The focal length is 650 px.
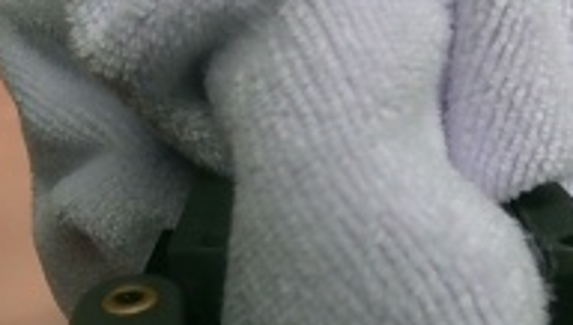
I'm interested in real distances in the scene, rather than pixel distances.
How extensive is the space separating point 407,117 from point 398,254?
0.050 ft

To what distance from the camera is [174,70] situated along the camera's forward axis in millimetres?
80

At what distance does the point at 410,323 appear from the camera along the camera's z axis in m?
0.061

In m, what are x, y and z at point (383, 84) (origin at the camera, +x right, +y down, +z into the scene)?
(0.010, -0.008, 0.066)

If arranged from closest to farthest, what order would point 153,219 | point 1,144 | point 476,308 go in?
point 476,308, point 153,219, point 1,144

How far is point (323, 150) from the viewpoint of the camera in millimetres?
66

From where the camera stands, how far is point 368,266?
0.062 m

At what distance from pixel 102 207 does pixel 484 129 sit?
0.180ft

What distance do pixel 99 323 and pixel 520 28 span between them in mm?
55

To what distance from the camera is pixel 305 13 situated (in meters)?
0.068

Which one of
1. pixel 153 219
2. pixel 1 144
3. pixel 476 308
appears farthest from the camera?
pixel 1 144

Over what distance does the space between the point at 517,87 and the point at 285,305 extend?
0.116 ft

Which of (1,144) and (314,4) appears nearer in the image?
(314,4)

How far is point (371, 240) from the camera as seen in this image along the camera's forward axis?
0.062 m

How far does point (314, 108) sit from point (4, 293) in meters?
0.221

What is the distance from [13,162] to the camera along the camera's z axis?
0.278 metres

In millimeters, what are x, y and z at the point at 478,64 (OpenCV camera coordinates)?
(22, -11, 72)

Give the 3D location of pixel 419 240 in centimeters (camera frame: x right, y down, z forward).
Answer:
(1.3, 0.7, 6.1)

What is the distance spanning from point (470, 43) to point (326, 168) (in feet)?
0.074

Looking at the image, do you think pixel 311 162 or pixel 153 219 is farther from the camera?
pixel 153 219

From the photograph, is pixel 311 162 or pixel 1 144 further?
pixel 1 144

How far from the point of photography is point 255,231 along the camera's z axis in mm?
69

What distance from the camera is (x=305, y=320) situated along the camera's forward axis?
0.066 m
